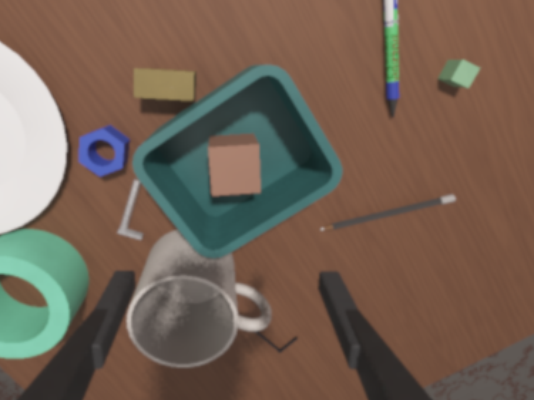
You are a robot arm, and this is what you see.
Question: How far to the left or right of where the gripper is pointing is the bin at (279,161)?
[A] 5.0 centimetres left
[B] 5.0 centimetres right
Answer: [B]

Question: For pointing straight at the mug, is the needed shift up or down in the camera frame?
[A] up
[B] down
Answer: [B]

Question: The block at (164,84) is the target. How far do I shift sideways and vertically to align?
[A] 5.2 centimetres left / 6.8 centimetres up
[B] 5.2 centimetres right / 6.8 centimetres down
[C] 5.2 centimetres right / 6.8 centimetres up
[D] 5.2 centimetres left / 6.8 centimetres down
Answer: [A]

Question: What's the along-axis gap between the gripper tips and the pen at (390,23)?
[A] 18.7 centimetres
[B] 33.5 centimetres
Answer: [A]

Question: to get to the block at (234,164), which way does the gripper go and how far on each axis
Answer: 0.5 centimetres right / 0.4 centimetres up / 14.5 centimetres forward

